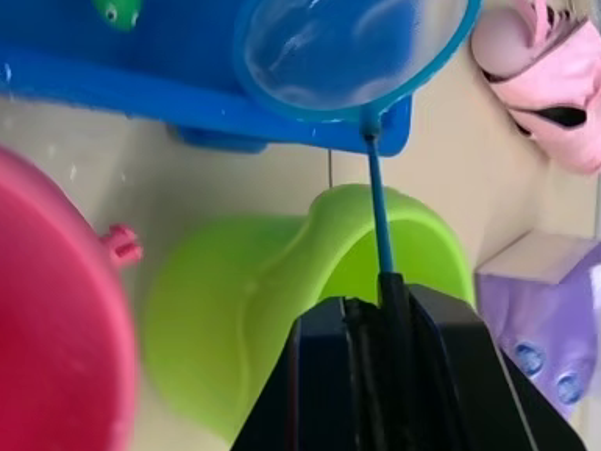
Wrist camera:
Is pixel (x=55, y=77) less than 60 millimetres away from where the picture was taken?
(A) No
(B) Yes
A
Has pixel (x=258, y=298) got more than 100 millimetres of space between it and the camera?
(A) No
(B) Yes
B
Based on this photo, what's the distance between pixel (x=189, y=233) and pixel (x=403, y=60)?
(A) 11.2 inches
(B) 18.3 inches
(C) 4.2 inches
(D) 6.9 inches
C
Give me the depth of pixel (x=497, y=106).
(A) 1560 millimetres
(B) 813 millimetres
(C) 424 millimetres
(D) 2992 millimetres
C
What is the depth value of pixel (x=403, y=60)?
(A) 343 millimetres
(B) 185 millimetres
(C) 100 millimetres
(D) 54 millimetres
B
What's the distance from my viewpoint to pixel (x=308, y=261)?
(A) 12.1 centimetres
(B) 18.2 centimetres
B
